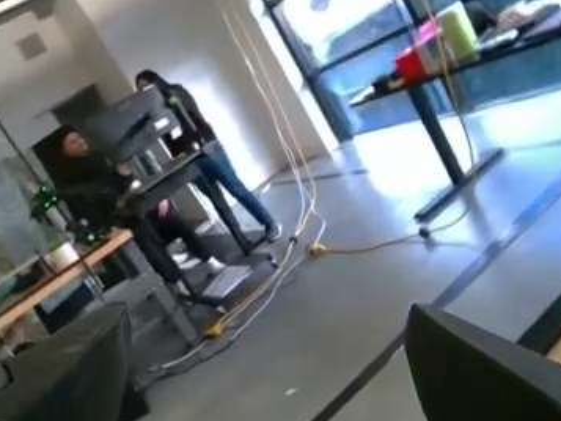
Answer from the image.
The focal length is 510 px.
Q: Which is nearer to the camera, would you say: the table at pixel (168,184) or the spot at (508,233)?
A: The spot at (508,233)
